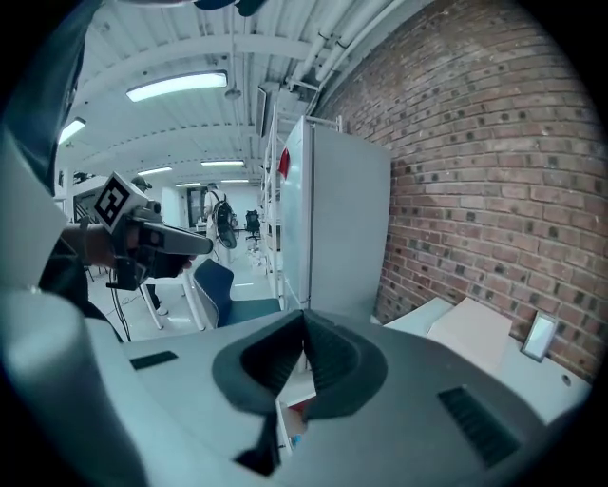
1. Depth comparison between the spot at [355, 287] and the spot at [426, 319]: which is farther?
[A] the spot at [355, 287]
[B] the spot at [426, 319]
A
2. From the camera, how far is the spot at [196, 140]?
[A] 3.86 m
[B] 6.45 m
[C] 2.31 m
C
3. Would you say the spot at [313, 230] or the spot at [206, 262] is farther from the camera?
[A] the spot at [206, 262]
[B] the spot at [313, 230]
A
4. More than 0.44 m between the camera and the spot at [363, 291]?
[A] Yes
[B] No
A
5. Is the spot at [359, 241] at less than 0.4 m from the camera?
[A] Yes
[B] No
B
